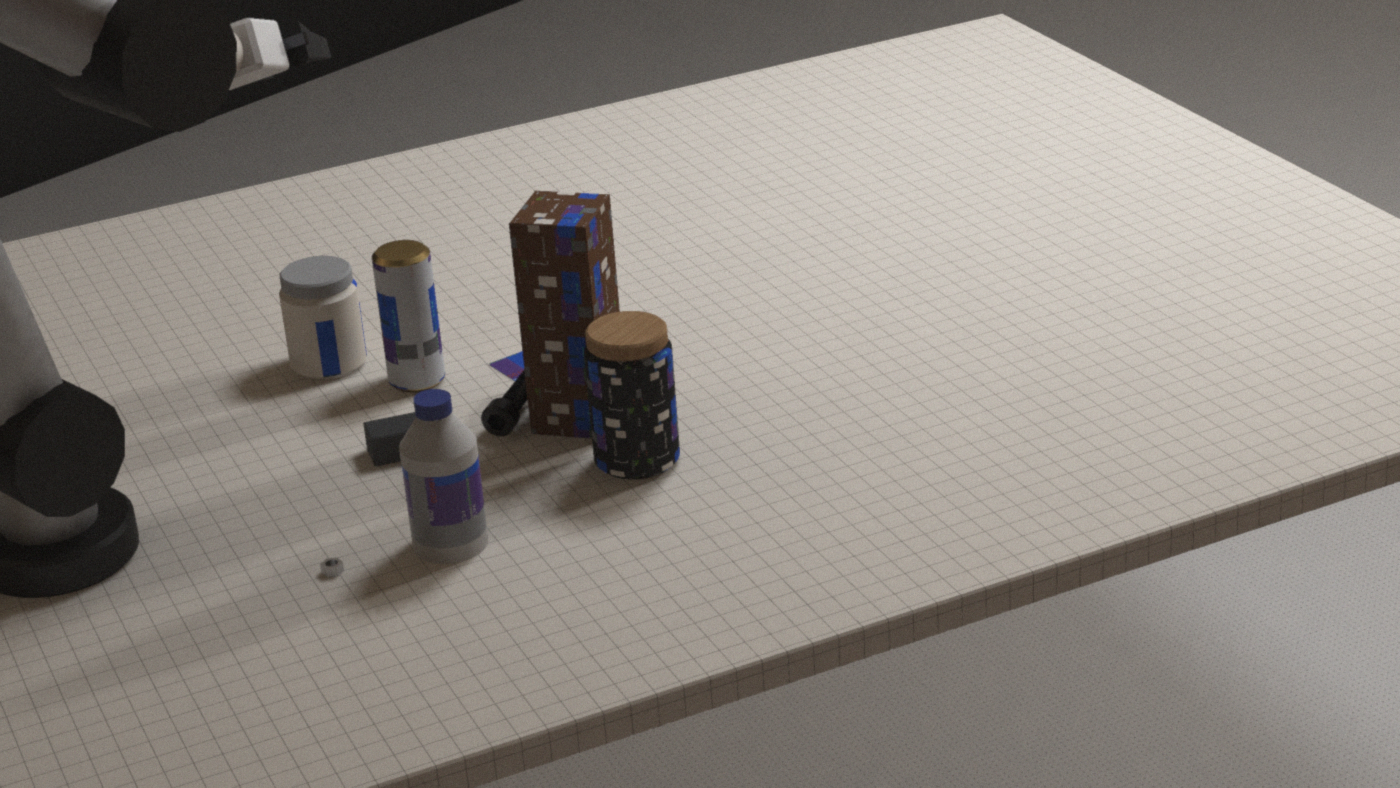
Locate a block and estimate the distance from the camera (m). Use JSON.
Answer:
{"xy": [386, 437], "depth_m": 2.141}

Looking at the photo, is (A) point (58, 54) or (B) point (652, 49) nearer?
(A) point (58, 54)

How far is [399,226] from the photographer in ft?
8.565

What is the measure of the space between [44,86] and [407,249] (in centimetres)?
297.2

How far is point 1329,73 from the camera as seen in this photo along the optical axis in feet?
16.792

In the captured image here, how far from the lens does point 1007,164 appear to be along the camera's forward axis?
265.7 centimetres

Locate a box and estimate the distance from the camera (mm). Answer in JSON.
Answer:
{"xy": [561, 300], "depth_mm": 2113}

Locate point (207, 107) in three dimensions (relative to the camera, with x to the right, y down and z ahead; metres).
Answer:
(-0.368, -0.214, 1.842)

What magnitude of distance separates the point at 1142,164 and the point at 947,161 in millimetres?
208

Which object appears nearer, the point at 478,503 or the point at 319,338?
the point at 478,503

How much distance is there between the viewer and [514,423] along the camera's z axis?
217.7cm

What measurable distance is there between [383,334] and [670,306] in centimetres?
30.0

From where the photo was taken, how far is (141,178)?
501.0cm

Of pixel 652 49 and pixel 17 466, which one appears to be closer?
pixel 17 466

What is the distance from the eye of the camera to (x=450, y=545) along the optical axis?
1.993 metres

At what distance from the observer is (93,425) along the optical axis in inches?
77.55

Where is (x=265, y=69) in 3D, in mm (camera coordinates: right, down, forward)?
(-348, -260, 1973)

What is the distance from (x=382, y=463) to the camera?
7.056 feet

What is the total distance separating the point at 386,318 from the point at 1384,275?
3.115ft
